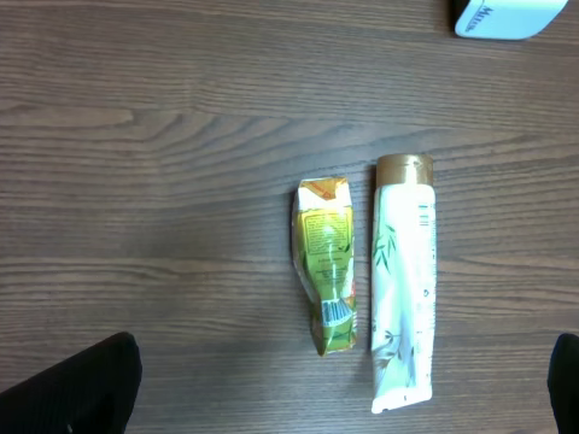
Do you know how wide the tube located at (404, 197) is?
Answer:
5.1 cm.
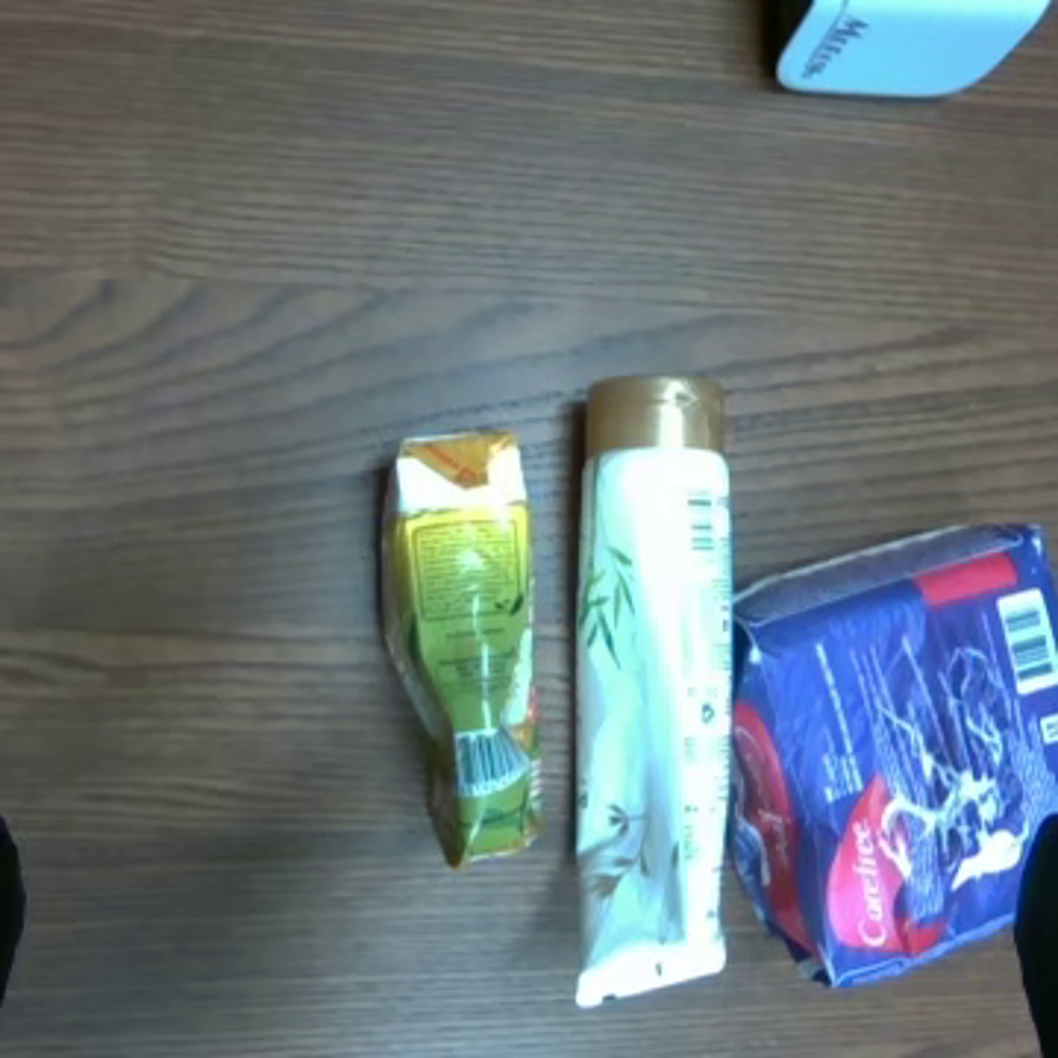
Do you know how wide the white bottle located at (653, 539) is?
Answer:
5.2 cm.
